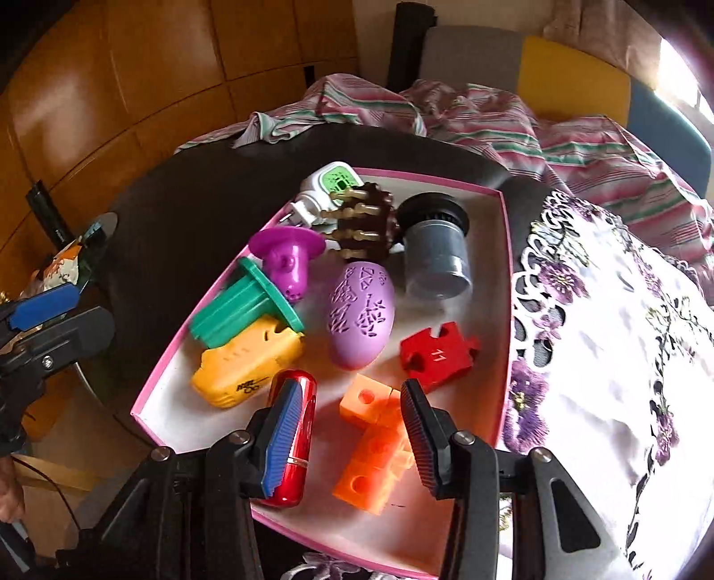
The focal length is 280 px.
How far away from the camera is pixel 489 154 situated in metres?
0.407

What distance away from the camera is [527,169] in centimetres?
41.6

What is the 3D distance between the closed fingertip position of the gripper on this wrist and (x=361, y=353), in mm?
20

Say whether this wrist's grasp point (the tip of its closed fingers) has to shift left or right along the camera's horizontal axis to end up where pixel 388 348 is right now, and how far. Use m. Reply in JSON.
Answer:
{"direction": "right", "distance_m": 0.022}

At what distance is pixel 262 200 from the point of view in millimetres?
318

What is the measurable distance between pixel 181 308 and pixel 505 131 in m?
0.665

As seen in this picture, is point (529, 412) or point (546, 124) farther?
point (546, 124)

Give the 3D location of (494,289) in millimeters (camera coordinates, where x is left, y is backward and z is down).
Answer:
(-103, -177, -15)

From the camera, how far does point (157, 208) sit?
0.378 metres

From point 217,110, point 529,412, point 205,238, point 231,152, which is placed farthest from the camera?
point 217,110

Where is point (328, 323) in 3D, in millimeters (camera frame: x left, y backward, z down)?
(13, -155, 7)

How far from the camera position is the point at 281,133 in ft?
1.540

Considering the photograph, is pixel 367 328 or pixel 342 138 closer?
pixel 367 328

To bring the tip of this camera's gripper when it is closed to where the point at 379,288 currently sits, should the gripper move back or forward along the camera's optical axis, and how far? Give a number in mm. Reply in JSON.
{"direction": "forward", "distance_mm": 36}

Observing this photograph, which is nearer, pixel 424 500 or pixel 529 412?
pixel 424 500

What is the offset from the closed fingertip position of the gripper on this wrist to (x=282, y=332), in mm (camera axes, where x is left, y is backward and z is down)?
(41, -28, -24)

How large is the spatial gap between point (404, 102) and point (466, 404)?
618 mm

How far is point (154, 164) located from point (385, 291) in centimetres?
99.2

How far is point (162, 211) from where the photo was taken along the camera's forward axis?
0.364 m

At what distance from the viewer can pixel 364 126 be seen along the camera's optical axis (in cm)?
48.8

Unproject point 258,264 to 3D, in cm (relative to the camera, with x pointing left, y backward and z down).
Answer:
(7.2, -20.4, -3.7)

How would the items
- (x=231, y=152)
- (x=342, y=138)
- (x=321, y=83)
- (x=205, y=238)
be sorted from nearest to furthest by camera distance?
(x=205, y=238) → (x=342, y=138) → (x=231, y=152) → (x=321, y=83)

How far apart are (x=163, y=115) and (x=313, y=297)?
3.180 feet

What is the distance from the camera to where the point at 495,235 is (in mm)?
211

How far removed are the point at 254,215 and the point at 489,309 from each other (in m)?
0.269

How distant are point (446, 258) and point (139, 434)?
254 millimetres

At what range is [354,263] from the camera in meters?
0.182
